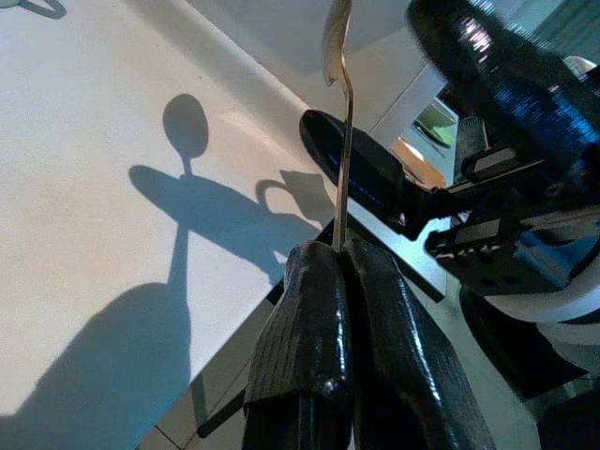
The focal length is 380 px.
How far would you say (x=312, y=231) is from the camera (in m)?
0.248

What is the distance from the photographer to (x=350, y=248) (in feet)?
0.303

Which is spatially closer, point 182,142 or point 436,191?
point 436,191

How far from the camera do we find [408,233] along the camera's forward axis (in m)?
0.182

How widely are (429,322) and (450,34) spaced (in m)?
0.062

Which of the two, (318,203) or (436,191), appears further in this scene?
(318,203)

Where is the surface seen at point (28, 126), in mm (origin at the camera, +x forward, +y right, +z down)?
(170, -124, -44)

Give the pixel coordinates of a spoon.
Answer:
(346, 141)

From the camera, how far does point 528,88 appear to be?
0.082 metres

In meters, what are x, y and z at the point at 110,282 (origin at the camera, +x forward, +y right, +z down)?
(0.142, -0.073, 0.022)

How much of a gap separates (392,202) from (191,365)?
0.362ft

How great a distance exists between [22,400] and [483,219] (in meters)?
0.154

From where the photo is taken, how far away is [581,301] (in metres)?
0.136

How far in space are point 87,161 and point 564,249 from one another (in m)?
0.199

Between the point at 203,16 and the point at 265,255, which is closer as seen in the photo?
the point at 265,255

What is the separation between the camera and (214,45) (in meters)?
0.294

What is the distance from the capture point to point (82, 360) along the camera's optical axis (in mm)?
119

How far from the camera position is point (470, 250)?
5.39 inches
